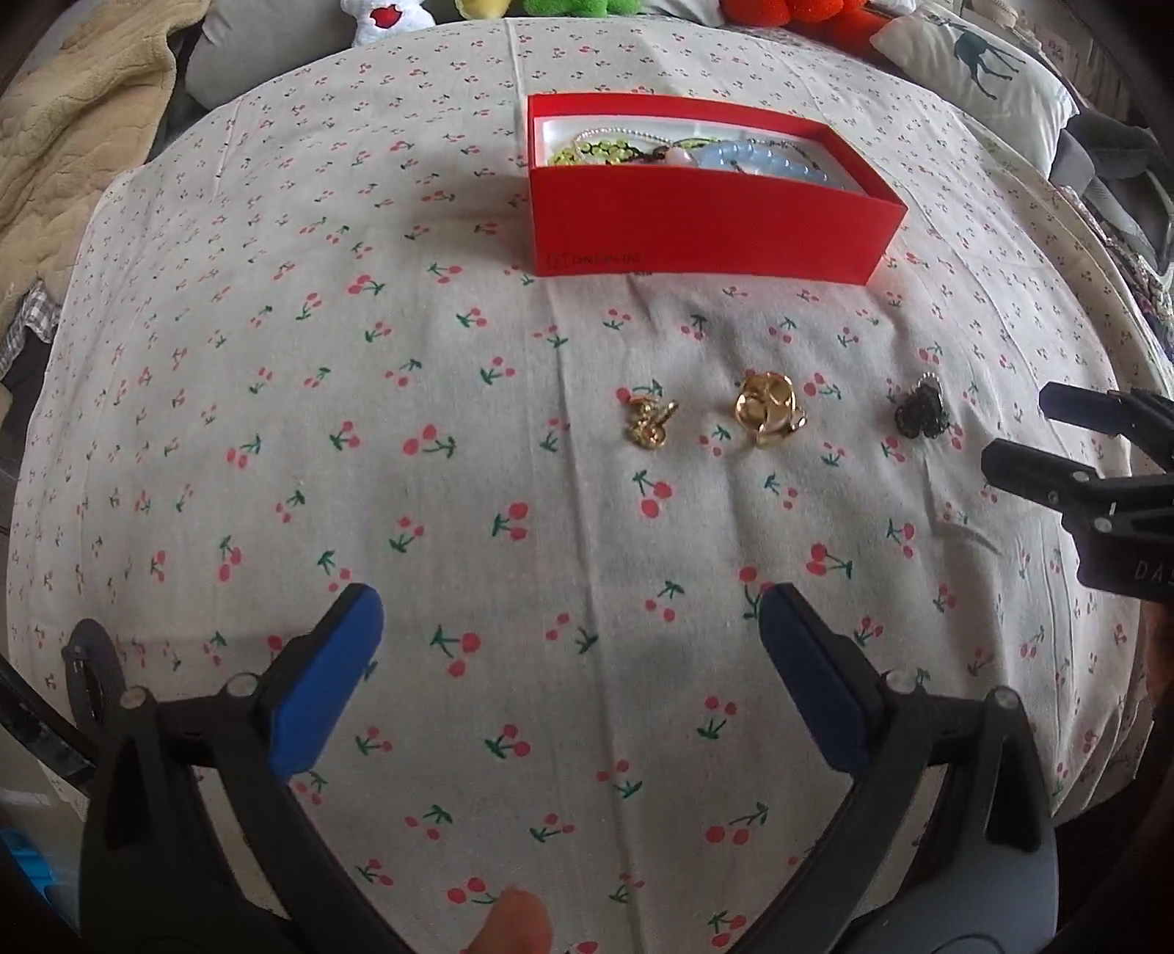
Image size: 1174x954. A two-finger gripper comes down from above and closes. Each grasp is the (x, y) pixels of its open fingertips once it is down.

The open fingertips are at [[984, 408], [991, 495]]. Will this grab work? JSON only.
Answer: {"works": false, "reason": "misses"}

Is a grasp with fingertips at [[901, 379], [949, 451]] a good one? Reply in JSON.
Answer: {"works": true}

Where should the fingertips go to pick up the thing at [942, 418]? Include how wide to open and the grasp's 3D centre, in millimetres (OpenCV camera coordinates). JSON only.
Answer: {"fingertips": [[883, 364], [962, 470]], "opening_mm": 60, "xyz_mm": [154, -20, 149]}

